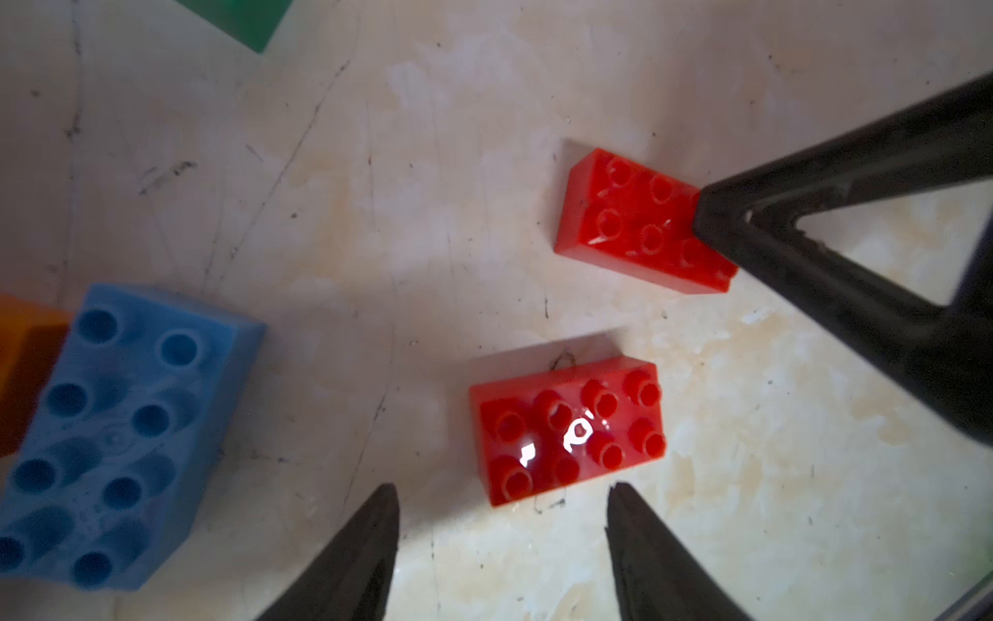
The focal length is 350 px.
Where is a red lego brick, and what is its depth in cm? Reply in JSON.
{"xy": [567, 425], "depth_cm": 10.8}
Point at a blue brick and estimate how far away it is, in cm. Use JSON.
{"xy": [139, 395], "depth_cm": 8.0}
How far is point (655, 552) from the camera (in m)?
0.069
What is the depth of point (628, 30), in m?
0.134
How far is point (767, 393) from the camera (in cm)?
15.1
